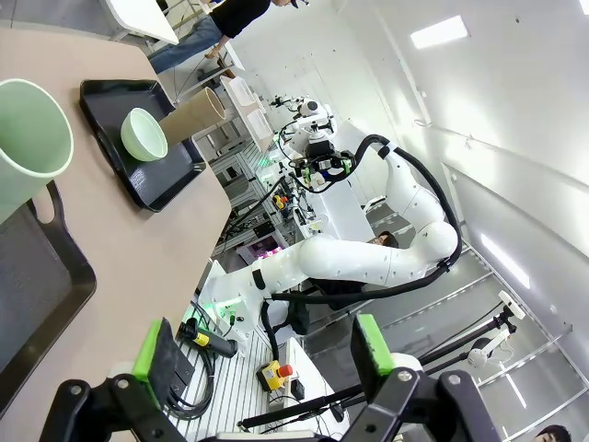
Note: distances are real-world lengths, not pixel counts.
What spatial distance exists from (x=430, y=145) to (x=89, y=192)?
15.024 ft

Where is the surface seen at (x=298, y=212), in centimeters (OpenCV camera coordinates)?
(9.0, -12.7, 266.3)

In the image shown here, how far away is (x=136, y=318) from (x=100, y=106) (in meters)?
0.415

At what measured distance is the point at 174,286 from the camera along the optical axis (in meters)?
0.565

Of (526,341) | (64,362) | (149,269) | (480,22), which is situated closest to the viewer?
(64,362)

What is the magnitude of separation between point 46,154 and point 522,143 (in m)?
3.267

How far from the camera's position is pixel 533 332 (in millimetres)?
3020

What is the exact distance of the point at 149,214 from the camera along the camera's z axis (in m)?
0.591

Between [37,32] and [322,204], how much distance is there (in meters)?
2.429

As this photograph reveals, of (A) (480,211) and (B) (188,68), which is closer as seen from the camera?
(A) (480,211)

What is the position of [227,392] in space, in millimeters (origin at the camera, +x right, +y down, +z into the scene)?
(-155, 428, 789)

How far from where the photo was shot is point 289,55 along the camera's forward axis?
4.744 meters

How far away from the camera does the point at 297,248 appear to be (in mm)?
919

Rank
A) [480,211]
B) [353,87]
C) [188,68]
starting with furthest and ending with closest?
[353,87]
[188,68]
[480,211]

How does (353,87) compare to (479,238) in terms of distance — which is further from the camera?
(353,87)

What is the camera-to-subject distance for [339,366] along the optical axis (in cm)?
364.2

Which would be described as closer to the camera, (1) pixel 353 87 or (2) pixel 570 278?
(2) pixel 570 278

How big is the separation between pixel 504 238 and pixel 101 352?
4166mm

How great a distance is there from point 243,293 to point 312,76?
480.0cm

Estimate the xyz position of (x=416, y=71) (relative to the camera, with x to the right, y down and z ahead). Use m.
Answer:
(1.586, -1.927, 3.594)

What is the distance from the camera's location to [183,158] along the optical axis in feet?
2.747

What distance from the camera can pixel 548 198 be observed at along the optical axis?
235.6cm

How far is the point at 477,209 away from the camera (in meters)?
3.806
